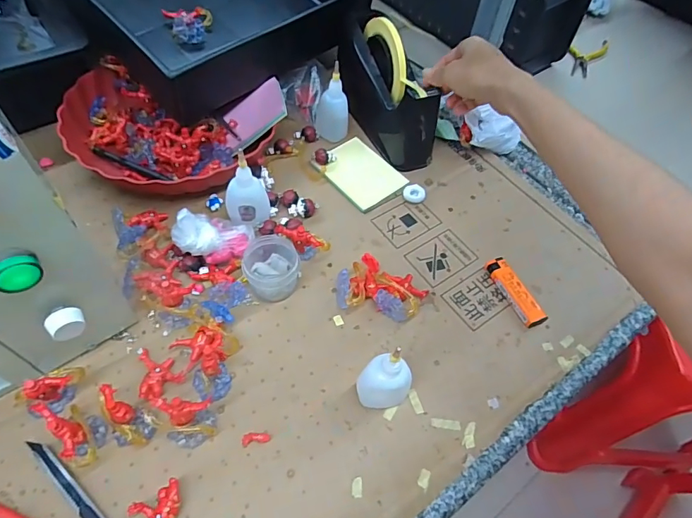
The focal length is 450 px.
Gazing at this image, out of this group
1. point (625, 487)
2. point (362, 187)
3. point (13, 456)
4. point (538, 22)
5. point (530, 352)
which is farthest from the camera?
point (625, 487)

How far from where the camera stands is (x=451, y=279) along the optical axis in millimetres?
485

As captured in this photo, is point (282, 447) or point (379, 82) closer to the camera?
point (282, 447)

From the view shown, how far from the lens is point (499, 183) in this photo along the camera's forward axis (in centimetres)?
57.5

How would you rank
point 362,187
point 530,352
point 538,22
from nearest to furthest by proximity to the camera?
point 530,352, point 362,187, point 538,22

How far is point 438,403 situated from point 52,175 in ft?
1.618

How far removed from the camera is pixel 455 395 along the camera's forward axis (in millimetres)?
411

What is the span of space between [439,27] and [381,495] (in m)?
0.696

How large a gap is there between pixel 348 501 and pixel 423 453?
0.074 meters

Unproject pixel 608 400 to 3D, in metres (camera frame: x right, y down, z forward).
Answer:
(0.531, 0.287, 0.909)

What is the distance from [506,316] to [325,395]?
205 millimetres

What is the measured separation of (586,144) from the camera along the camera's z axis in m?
0.335

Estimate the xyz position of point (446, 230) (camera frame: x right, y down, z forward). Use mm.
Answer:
(117, -33, 524)

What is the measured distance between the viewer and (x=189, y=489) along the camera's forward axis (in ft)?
1.170

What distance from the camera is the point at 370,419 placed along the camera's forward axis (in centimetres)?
39.4

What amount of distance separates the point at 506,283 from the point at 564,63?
0.483 meters

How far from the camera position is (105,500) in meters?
0.348

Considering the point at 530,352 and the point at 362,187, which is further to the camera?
the point at 362,187

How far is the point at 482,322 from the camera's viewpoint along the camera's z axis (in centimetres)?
45.8

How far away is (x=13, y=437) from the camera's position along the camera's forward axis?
0.369m

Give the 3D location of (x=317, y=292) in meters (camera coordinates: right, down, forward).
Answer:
(-0.029, 0.034, 0.464)

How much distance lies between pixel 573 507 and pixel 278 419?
40.46 inches

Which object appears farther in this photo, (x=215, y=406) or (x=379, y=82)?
(x=379, y=82)
